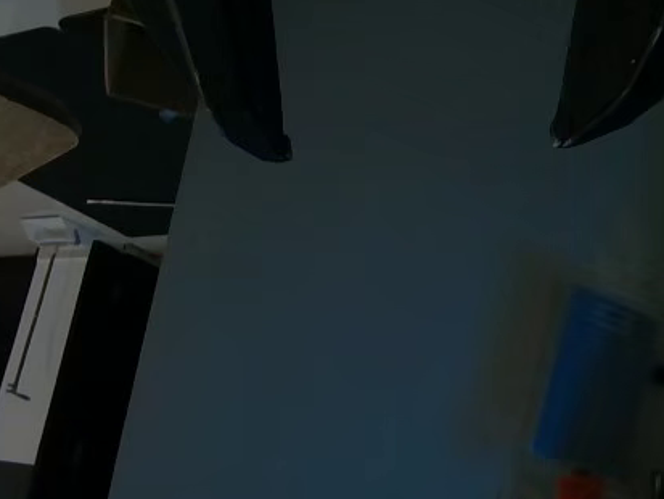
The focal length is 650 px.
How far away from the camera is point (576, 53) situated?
0.100m

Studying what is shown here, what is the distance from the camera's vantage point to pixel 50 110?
0.411 meters

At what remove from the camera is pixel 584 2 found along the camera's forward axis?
96 millimetres

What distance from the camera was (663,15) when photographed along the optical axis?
7.2 cm

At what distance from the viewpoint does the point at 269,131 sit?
0.306 ft

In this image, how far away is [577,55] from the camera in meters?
0.099

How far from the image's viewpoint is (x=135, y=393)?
40.6cm
